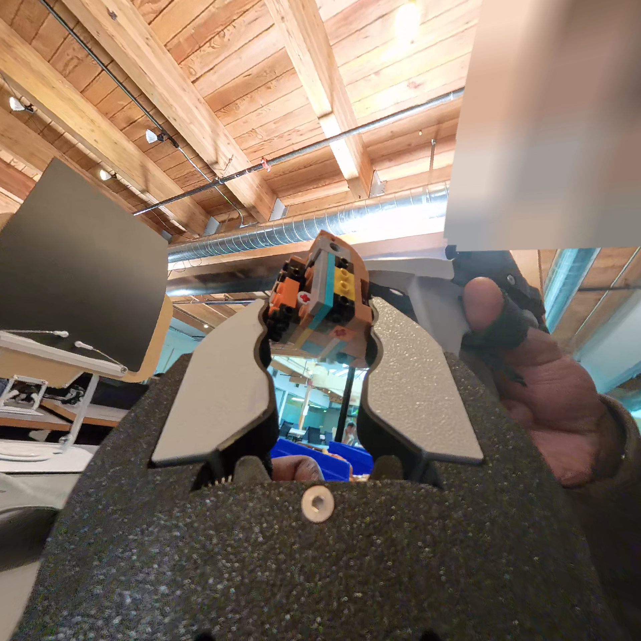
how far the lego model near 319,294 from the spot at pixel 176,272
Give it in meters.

It's about 5.130 meters.

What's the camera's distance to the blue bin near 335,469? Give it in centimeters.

Approximately 47.2 centimeters.

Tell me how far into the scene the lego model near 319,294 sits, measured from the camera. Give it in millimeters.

It's about 99 millimeters away.

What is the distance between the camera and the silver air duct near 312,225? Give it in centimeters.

I'd say 246.9 centimeters.

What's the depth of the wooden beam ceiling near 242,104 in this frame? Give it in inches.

94.1 inches from the camera.

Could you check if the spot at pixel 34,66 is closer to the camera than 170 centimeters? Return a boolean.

False

